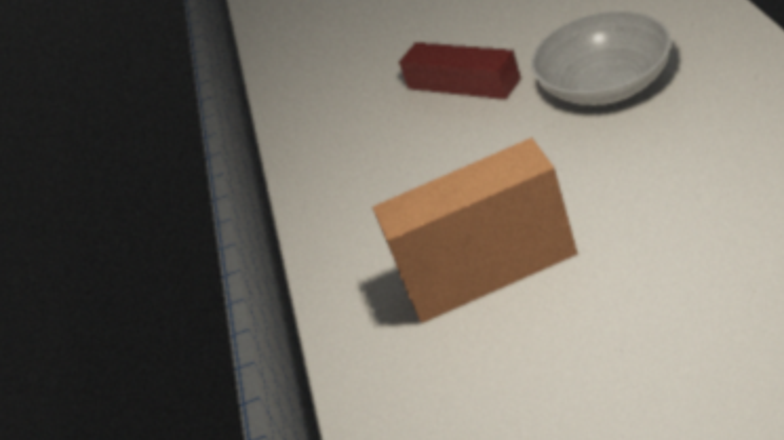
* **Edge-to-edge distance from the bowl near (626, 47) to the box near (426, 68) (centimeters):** 3.8 cm
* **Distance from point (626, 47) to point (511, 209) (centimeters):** 42.4 cm
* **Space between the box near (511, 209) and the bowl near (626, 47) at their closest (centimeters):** 17.6 cm
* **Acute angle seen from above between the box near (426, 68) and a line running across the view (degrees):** 32 deg
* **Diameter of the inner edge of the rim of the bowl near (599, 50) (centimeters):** 17.6 cm
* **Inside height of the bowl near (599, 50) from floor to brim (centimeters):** 5.4 cm
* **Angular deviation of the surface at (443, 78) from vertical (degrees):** 0 deg
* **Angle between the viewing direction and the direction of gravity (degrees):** 51 deg
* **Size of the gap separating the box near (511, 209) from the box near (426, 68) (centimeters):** 27.3 cm
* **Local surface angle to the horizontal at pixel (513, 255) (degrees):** 90 deg
